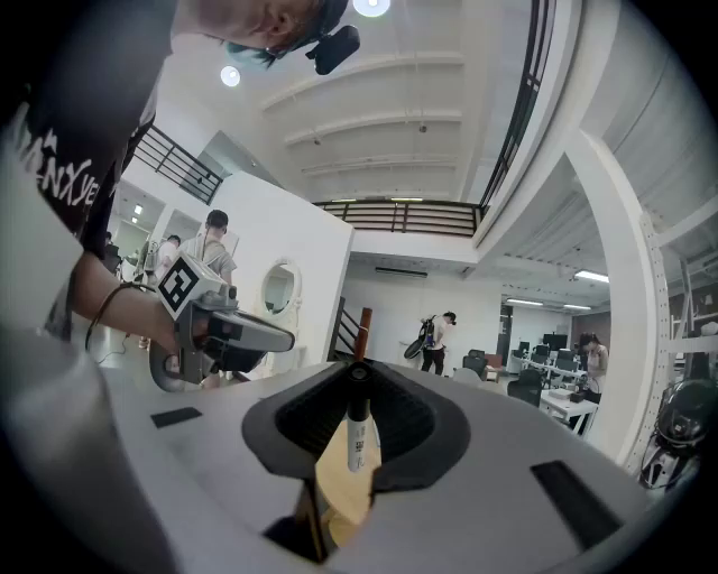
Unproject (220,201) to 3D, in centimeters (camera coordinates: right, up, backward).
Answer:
(-336.8, 200.7, -315.4)

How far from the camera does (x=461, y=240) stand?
2.833 meters

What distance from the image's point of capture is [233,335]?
0.537 ft

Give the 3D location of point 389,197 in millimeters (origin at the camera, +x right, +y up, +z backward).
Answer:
(1191, 3557, -6468)

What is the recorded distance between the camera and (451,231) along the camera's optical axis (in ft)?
9.999

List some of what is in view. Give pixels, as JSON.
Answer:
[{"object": "marker", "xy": [356, 437]}]

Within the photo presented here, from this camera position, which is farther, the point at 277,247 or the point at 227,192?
the point at 227,192

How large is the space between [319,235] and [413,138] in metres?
4.684

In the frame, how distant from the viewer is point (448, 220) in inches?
122.80

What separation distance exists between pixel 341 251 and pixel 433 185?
575.9 cm

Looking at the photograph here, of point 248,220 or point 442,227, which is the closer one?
point 248,220

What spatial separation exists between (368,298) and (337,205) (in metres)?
2.542

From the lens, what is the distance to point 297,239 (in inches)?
78.20

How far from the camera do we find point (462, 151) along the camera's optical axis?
3.455m

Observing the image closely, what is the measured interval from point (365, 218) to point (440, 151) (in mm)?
3410

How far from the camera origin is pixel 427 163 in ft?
15.150

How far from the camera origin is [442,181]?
16.917 ft

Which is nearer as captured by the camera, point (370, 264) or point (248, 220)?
point (248, 220)
